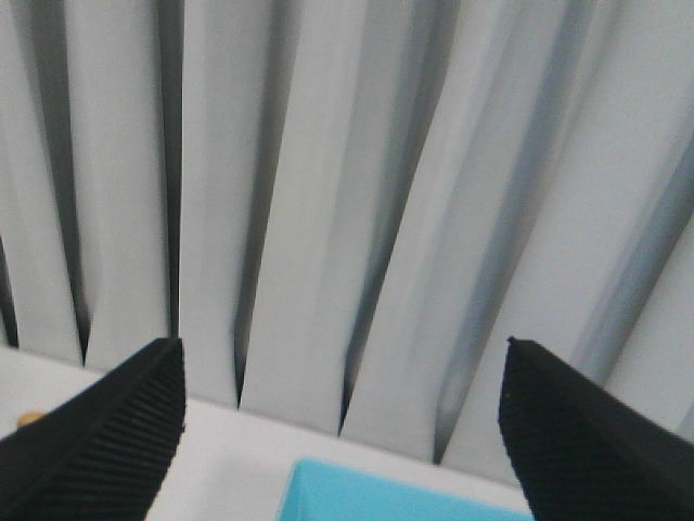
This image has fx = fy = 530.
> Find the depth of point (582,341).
About 52 centimetres
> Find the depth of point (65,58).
About 54 centimetres
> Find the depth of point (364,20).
About 41 centimetres
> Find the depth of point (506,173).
About 47 centimetres
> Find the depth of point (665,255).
About 49 centimetres
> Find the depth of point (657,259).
About 49 centimetres
